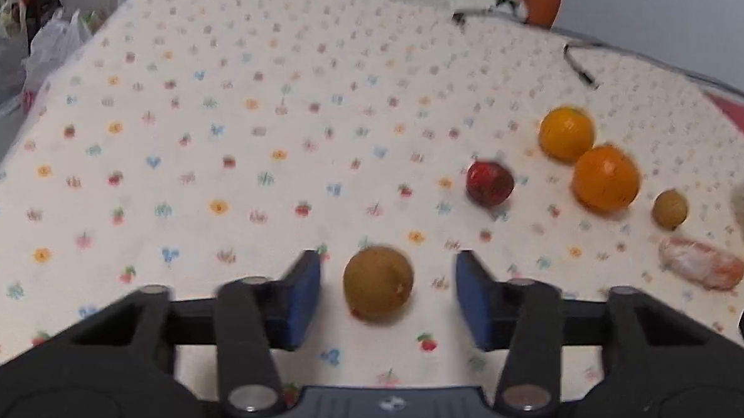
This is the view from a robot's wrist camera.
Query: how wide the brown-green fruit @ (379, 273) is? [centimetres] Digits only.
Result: 2.5
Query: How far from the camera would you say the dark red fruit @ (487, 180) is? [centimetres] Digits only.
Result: 23.6
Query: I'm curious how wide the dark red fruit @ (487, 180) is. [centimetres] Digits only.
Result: 2.6
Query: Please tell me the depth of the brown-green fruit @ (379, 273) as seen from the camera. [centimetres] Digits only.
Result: 16.4
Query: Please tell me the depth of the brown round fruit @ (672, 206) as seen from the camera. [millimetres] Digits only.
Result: 268
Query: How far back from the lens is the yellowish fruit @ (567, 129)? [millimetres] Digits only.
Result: 294
